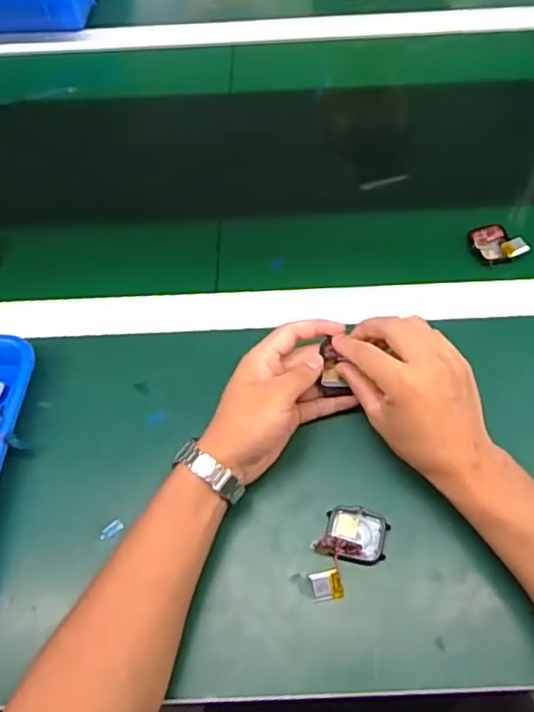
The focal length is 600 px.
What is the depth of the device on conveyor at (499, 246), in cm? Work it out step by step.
Edge pixels: (470, 245), (529, 245)
Physical size ≈ 5.9 cm
Size in pixels = 529 - 470 = 59 px
Depth = focal length · physical size / size in pixels = 600 · 5.9 / 59 = 60.0 cm
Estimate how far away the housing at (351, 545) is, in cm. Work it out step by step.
Edge pixels: (339, 506), (339, 599)
Physical size ≈ 7.0 cm
Size in pixels = 599 - 506 = 93 px
Depth = focal length · physical size / size in pixels = 600 · 7.0 / 93 = 45.2 cm
